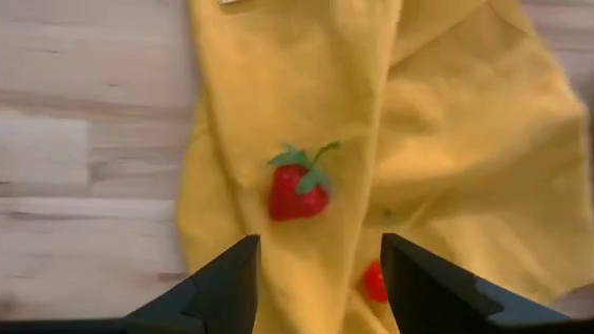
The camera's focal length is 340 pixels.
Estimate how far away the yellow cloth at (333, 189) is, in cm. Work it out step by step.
Real span ≈ 24.8 cm
Edges: (181, 189), (590, 189)
Span in the image = 590 - 181 = 409 px
Depth = focal length × real span / span in the image = 340 × 24.8 / 409 = 20.6 cm
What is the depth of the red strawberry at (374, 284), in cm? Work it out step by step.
Real span ≈ 2.1 cm
Edges: (370, 266), (378, 301)
Span in the image = √((378 - 370)² + (301 - 266)²) = 36 px
Depth = focal length × real span / span in the image = 340 × 2.1 / 36 = 19.8 cm
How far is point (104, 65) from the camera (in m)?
0.189
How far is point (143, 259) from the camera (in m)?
0.201
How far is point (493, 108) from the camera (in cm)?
20.3
